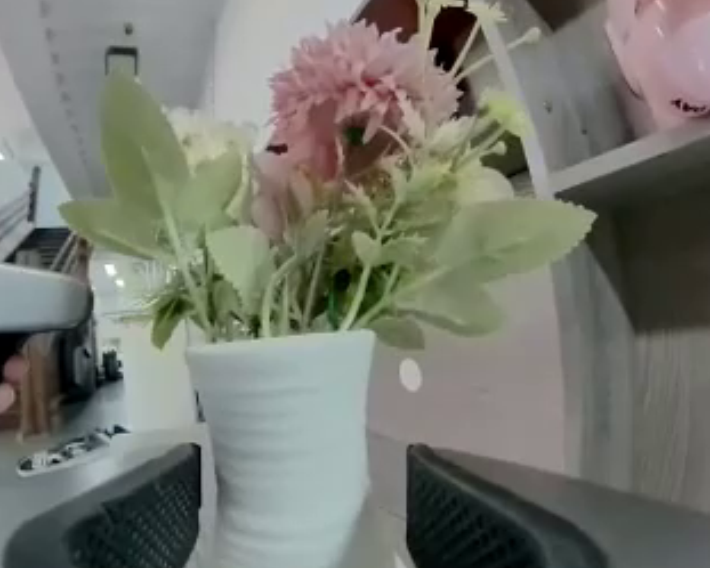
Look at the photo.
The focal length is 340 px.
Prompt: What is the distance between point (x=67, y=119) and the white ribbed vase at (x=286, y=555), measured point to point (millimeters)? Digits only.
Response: 3396

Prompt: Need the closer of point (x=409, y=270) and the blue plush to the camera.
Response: not in frame

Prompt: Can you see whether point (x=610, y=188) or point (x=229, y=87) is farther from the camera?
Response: point (x=229, y=87)

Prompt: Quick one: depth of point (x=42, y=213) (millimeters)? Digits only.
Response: 3385

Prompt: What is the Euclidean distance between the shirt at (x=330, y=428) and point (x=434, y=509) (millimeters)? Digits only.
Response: not in this picture

